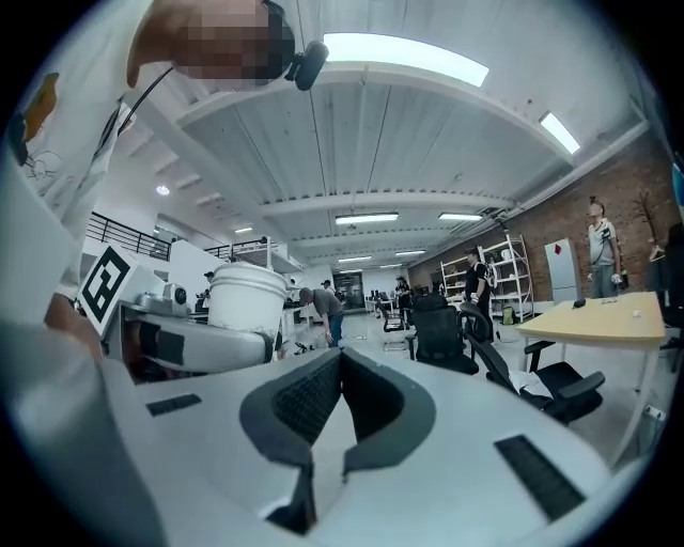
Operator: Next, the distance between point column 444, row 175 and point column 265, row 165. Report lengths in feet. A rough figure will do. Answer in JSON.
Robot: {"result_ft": 9}
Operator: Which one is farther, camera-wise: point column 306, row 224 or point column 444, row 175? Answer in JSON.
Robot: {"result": "point column 306, row 224"}
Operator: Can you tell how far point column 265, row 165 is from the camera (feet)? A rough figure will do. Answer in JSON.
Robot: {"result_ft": 6}
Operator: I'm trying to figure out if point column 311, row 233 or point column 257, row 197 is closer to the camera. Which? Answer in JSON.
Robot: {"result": "point column 257, row 197"}
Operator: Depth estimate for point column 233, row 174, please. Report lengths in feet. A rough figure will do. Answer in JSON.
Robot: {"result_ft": 6}
